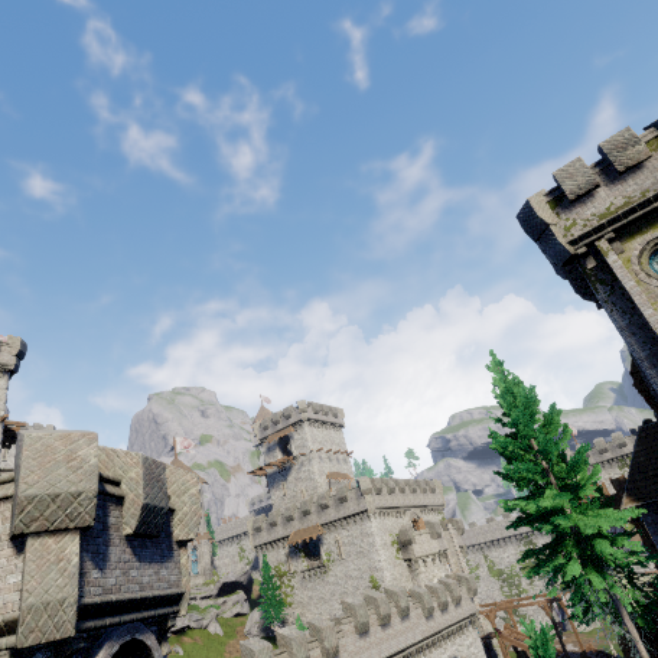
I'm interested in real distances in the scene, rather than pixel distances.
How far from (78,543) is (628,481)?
2290 cm

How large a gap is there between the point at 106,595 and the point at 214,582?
71477 mm

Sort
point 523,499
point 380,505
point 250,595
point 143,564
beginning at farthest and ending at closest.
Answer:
point 250,595, point 380,505, point 523,499, point 143,564

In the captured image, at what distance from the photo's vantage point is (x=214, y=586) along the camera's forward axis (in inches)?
2648

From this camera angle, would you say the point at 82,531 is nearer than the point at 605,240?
Yes

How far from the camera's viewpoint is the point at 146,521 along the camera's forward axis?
10.8 metres

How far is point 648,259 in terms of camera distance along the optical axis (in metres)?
21.3

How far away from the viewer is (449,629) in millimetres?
42292

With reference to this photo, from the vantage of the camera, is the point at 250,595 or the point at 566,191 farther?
the point at 250,595

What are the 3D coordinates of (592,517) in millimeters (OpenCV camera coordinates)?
(10253, 7399, 18882)

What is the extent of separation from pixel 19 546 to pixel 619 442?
7806 centimetres

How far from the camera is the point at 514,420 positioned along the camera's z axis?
2077 centimetres

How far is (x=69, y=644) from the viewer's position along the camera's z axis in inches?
319

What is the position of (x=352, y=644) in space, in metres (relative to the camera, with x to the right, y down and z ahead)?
(1.50, 21.61, 32.05)

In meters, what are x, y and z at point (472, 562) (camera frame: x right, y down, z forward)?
(24.00, 39.57, 80.45)

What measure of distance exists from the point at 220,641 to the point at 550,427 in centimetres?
5557

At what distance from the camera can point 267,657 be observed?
84.7 feet

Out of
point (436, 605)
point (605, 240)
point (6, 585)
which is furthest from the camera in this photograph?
point (436, 605)

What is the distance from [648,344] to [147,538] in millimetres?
20645

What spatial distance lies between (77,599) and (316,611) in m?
56.3

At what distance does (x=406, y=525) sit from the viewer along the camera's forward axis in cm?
5685

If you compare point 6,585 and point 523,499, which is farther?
point 523,499

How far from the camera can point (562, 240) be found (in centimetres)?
2278
